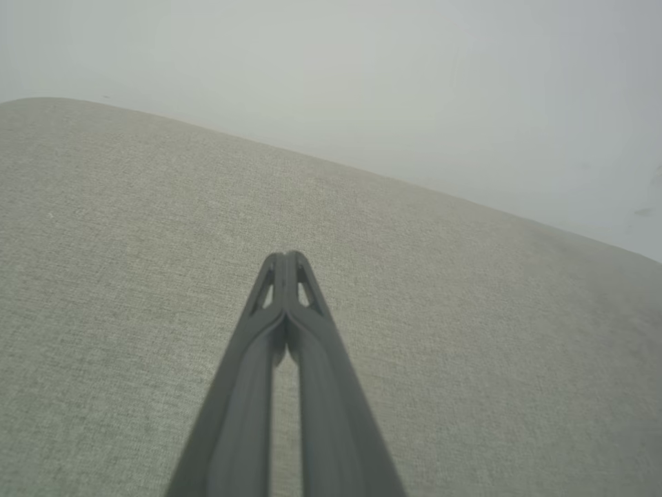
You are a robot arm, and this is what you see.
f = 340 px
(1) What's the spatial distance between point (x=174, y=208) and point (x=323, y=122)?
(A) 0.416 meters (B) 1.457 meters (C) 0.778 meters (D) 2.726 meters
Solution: A
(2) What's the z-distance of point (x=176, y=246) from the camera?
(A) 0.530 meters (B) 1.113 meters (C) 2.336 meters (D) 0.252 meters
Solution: D
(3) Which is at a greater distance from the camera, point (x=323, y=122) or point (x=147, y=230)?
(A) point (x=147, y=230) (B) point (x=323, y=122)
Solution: B
